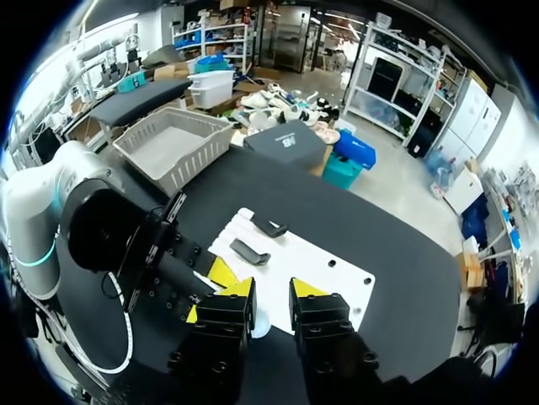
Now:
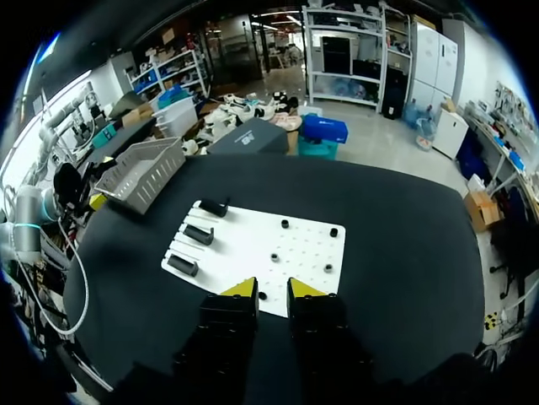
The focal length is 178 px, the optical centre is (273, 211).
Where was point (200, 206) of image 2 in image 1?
[252, 219]
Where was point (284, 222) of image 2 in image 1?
[332, 262]
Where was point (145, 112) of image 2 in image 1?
[180, 71]
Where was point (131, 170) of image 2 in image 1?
[159, 135]
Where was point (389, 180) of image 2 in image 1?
[414, 240]
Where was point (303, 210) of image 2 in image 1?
[346, 251]
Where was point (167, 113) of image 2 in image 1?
[204, 80]
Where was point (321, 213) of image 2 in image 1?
[359, 257]
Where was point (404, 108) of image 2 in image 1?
[429, 151]
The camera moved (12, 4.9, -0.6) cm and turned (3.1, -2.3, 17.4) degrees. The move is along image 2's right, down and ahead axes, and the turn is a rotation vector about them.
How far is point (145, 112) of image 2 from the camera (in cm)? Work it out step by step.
Same point in image 1: (180, 71)
Lens distortion: too large to triangulate
Depth by eye ≈ 152.0 cm
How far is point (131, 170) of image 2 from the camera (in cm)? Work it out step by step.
Same point in image 1: (159, 135)
Lens distortion: too large to triangulate
Depth by eye ≈ 53.9 cm
